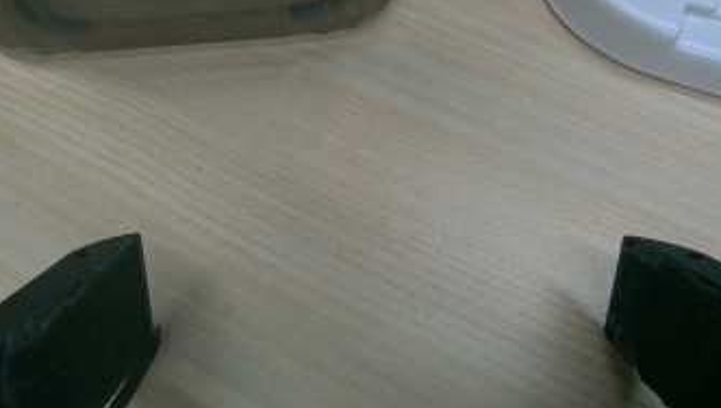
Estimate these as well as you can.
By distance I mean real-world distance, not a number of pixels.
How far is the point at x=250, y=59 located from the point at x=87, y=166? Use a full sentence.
Measured in 3D, the distance from the point at x=250, y=59 to the point at x=87, y=166 is 52 mm.
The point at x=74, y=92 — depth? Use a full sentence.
As far as I can tell, the point at x=74, y=92 is 124 mm from the camera.
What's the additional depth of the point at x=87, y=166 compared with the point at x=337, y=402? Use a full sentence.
The camera's distance to the point at x=87, y=166 is greater than its distance to the point at x=337, y=402 by 24 mm.
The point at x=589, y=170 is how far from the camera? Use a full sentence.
The distance from the camera to the point at x=589, y=170 comes out to 119 mm.
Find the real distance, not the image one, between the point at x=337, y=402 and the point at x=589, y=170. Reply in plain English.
Straight-line distance, the point at x=337, y=402 to the point at x=589, y=170: 82 mm.
